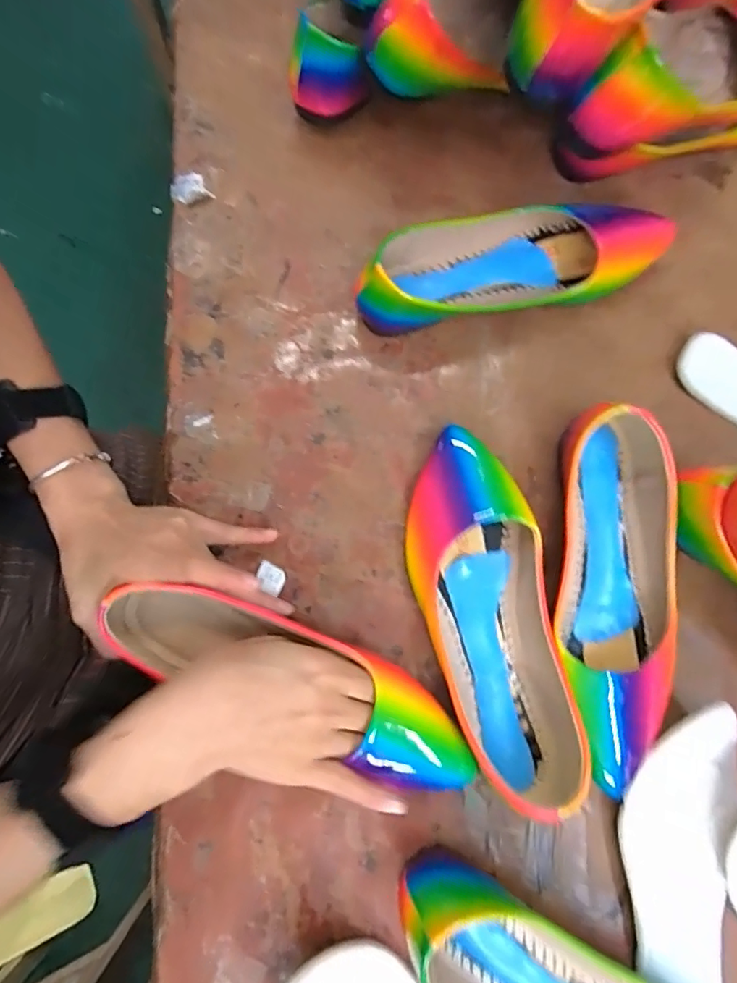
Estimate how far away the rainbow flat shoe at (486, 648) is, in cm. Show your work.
Opposite edges: (447, 425), (538, 821)
Real span across the line of sight ≈ 27.1 cm
Span in pixels = √((538 - 447)² + (821 - 425)²) = 406 px
Focal length ≈ 490 px
Distance from the camera = focal length × real span / span in pixels = 490 × 27.1 / 406 = 32.7 cm
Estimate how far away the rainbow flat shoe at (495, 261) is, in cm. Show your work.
Opposite edges: (357, 288), (676, 233)
Real span across the line of sight ≈ 25.1 cm
Span in pixels = √((676 - 357)² + (288 - 233)²) = 324 px
Distance from the camera = focal length × real span / span in pixels = 490 × 25.1 / 324 = 38.0 cm
